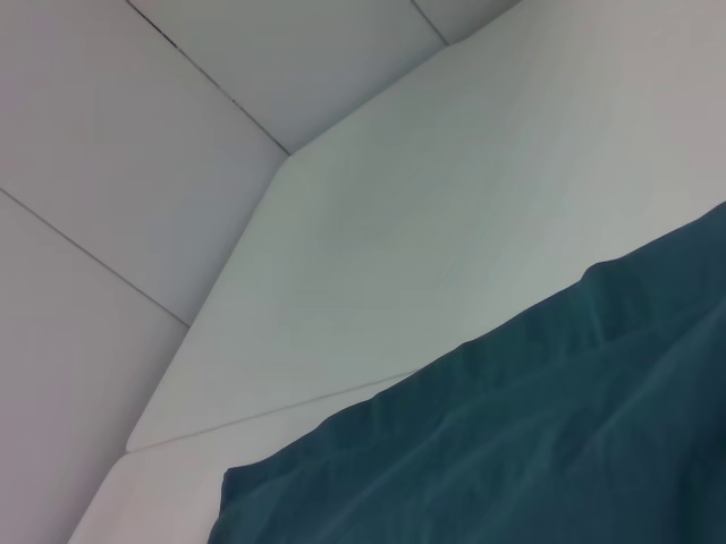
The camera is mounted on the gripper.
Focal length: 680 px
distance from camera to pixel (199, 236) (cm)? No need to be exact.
Pixel (199, 236) sits about 110 cm away.
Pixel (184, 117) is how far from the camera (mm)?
It's roughly 1129 mm from the lens.
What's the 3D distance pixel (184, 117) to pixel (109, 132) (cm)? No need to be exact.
About 14 cm apart.
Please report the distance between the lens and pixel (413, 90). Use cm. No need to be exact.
Its depth is about 98 cm.
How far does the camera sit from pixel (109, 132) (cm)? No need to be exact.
Somewhere near 103 cm.
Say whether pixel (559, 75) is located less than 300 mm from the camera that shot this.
Nope.
